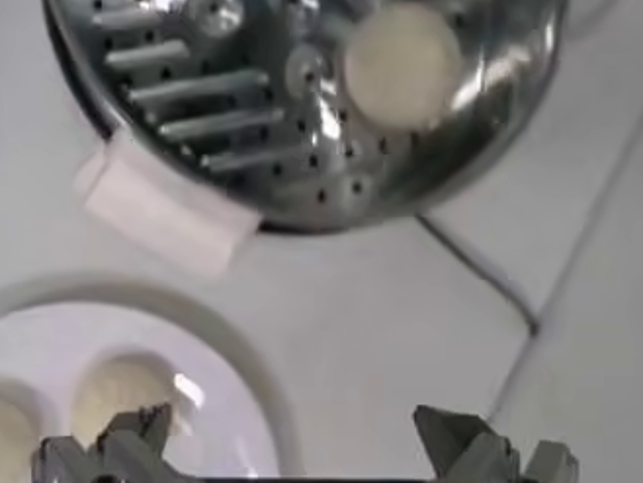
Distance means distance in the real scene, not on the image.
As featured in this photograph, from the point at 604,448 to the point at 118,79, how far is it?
55.4 centimetres

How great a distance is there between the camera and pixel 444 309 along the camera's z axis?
591 millimetres

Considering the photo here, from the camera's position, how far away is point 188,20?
0.38 metres

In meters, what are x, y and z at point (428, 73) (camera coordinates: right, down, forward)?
(0.062, -0.099, 0.396)

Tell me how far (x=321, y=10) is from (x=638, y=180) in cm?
41.0

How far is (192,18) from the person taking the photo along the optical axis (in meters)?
0.38

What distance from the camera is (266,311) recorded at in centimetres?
53.5

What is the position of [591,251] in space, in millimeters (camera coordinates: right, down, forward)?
(256, 10, 643)

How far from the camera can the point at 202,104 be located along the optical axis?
38.2 centimetres

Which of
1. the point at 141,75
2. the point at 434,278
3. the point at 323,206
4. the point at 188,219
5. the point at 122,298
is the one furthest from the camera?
the point at 434,278

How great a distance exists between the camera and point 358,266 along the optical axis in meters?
0.57

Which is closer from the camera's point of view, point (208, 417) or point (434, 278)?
point (208, 417)

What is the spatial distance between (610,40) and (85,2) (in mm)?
530

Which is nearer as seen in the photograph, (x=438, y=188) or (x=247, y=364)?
(x=438, y=188)

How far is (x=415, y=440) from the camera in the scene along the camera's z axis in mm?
571

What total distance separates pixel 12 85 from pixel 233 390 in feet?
0.95

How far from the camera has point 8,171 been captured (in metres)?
0.48

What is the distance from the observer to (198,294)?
0.52 metres

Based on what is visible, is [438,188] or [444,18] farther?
[444,18]

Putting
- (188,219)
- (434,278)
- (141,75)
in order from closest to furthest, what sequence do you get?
1. (188,219)
2. (141,75)
3. (434,278)

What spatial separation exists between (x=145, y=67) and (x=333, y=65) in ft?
0.38

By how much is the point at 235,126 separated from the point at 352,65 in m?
0.08

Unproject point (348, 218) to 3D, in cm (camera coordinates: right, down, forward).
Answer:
(1.5, -1.4, 39.1)
